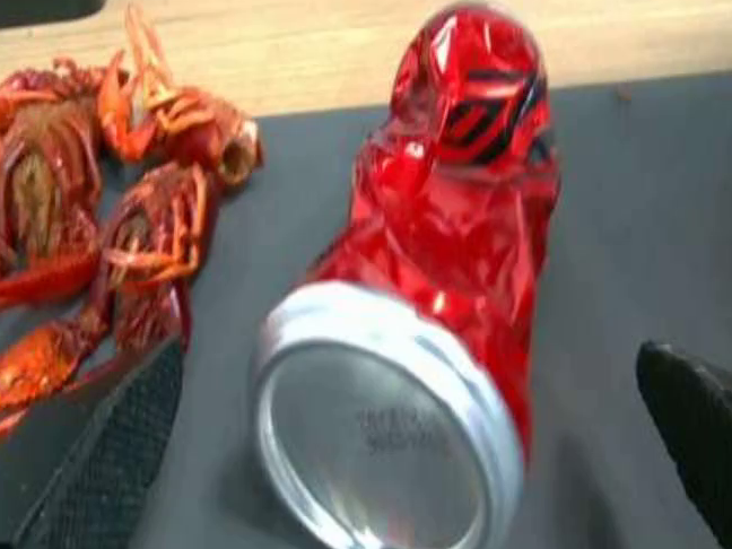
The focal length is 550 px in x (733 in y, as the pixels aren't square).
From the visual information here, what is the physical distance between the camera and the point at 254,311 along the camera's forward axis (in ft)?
0.572

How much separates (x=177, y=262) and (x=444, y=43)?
0.093 m

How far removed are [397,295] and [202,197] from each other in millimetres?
98

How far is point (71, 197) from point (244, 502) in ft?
0.350

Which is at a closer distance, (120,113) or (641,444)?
(641,444)

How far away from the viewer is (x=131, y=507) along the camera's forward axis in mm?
94

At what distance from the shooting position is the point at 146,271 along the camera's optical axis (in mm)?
161

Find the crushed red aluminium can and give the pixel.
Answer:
[434, 293]

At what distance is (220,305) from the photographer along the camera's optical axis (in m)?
0.176

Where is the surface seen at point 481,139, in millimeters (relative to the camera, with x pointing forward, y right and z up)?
(148, 31, 26)

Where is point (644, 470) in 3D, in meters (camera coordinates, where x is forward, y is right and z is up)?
(0.135, 0.070, -0.037)

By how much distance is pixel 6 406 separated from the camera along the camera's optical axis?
13.4cm

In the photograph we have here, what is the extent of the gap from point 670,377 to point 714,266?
9.4cm

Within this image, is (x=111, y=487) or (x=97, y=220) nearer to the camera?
(x=111, y=487)

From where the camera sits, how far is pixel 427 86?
0.158 m

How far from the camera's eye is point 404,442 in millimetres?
101

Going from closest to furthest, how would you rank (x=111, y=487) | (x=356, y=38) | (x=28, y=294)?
(x=111, y=487) → (x=28, y=294) → (x=356, y=38)

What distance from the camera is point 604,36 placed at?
32.6cm
